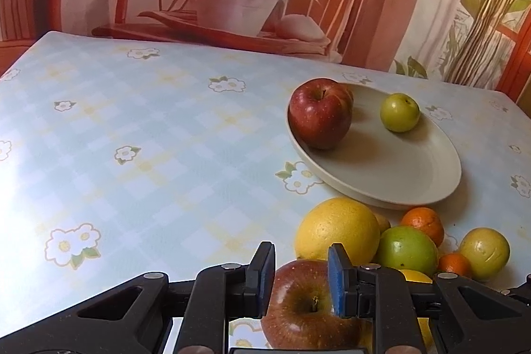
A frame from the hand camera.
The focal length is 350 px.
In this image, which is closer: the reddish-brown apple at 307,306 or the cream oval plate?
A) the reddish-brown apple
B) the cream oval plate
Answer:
A) the reddish-brown apple
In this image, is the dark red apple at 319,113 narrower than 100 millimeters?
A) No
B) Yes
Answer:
B) Yes
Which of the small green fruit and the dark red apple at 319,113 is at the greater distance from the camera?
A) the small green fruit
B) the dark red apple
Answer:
A) the small green fruit
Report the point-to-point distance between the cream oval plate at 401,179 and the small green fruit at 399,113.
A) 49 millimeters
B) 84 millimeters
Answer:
B) 84 millimeters
